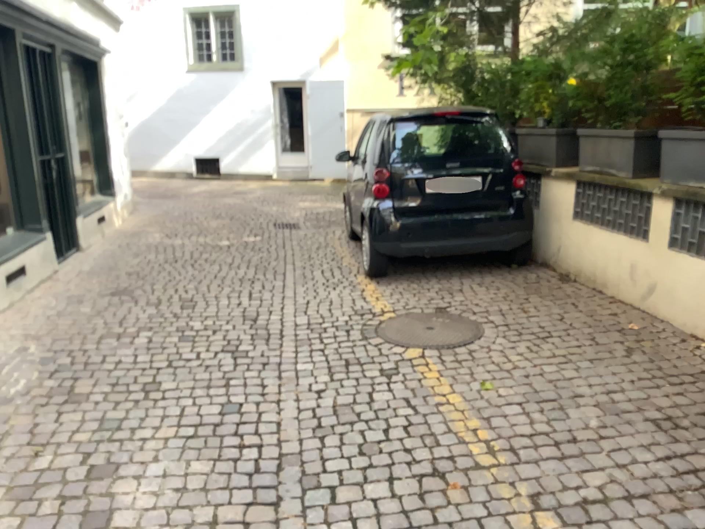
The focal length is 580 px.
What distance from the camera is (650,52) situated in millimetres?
4254

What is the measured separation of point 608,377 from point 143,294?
3.48 metres

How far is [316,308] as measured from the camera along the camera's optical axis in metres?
4.40

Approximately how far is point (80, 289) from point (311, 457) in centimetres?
323

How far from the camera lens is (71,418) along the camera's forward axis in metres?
2.74

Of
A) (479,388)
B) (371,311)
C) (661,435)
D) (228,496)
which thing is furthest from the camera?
(371,311)

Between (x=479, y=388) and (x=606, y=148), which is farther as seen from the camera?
(x=606, y=148)

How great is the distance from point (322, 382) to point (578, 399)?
4.34 feet

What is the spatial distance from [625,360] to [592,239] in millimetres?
1662

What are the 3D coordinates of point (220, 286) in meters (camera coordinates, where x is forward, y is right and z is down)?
(4.96, -1.09, 0.19)

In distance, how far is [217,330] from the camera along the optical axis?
3.94m

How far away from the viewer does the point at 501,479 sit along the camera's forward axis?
2264mm

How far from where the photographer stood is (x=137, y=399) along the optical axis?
2.95 meters

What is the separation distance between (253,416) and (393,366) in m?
0.91

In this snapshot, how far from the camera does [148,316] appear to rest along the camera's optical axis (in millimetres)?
4172

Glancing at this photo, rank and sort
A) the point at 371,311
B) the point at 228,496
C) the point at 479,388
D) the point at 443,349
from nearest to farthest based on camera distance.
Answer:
the point at 228,496, the point at 479,388, the point at 443,349, the point at 371,311

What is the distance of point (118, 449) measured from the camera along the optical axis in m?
2.50

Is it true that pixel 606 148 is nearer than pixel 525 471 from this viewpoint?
No

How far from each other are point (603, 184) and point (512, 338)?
1.69 metres

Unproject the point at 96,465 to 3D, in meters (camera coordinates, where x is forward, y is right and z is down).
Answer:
(2.38, -1.03, 0.83)

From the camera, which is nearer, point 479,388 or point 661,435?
point 661,435

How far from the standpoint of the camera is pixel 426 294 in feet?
15.2

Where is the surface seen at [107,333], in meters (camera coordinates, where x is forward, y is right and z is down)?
(3.83, -1.59, 0.46)
